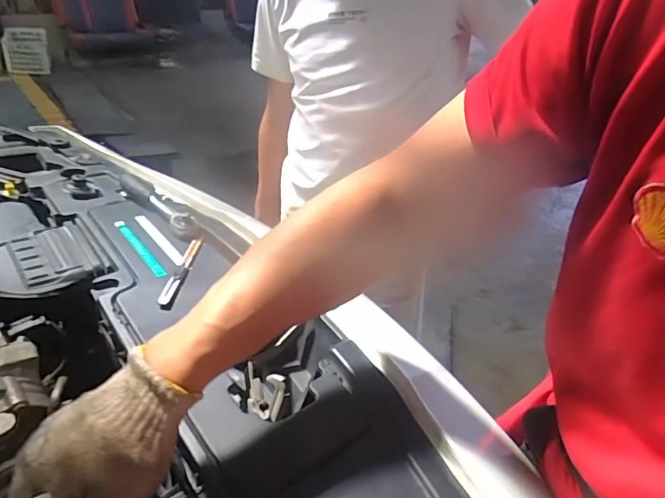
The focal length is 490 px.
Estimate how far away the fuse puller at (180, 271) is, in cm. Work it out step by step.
Endpoints: (196, 238), (161, 309)
Physical span ≈ 9.7 cm
Apparent span = sqrt((196 - 161)^2 + (309 - 238)^2) = 79 px
Distance from the camera = focal length * physical span / apparent span = 490 * 9.7 / 79 = 60.2 cm
